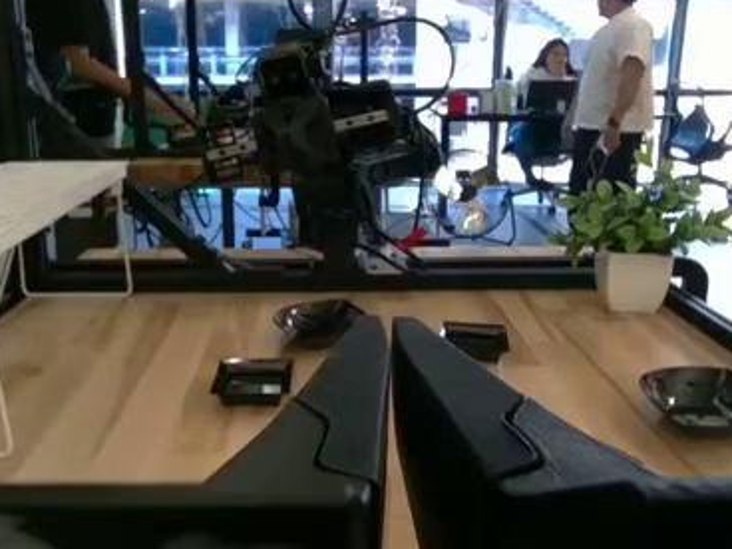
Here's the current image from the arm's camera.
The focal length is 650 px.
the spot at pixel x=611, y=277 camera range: 696 millimetres
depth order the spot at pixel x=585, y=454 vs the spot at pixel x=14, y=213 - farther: The spot at pixel x=14, y=213
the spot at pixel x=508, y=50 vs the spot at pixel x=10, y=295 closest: The spot at pixel x=10, y=295
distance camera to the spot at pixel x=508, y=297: 753 millimetres
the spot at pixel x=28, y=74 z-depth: 676 millimetres
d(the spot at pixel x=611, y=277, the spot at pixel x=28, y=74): 664 millimetres
